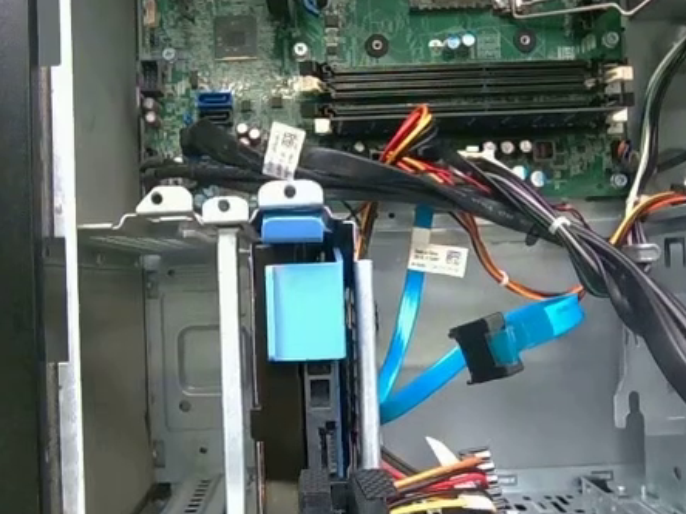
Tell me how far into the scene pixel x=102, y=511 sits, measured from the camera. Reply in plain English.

As far as I can tell, pixel x=102, y=511 is 21.7 centimetres from the camera.

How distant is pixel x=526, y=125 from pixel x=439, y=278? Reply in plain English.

The direct distance between pixel x=439, y=278 and pixel x=526, y=125 works out to 8.7 centimetres.

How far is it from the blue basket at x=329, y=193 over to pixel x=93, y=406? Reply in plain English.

I can't answer that: there isn't a blue basket in the photo.

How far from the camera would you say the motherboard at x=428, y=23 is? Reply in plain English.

From where the picture was taken, the motherboard at x=428, y=23 is about 31.4 centimetres away.

